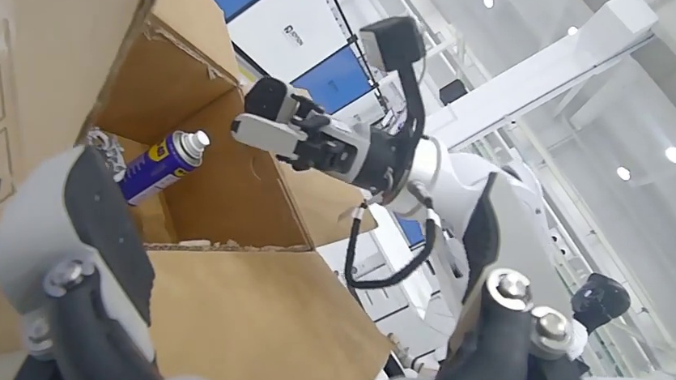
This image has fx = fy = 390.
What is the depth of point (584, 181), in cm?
574.1
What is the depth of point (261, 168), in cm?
46.2
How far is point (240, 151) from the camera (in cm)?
47.4
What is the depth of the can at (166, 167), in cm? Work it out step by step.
Actual size ≈ 4.5 cm
Endpoints: (152, 146), (176, 182)
Size in the image = √((176 − 152)² + (182 − 146)²) = 43 px
Distance from the camera = focal length × actual size ÷ size in the image = 390 × 4.5 ÷ 43 = 40.8 cm
